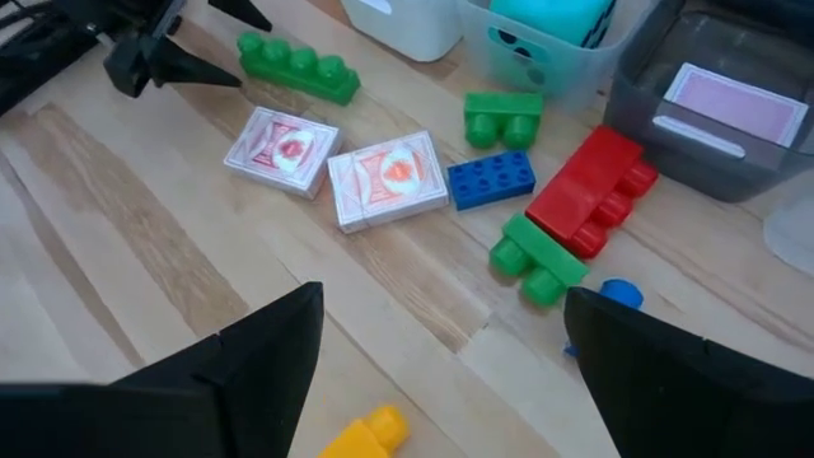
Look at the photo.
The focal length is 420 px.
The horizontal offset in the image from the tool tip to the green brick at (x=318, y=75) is 0.096 m to the left.
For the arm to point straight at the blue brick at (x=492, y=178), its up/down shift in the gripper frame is 0.021 m down.
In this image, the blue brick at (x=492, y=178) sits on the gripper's right.
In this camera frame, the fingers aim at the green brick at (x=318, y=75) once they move up.
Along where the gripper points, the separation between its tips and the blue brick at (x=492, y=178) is 0.228 m.
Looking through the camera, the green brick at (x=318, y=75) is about 0.391 m away.
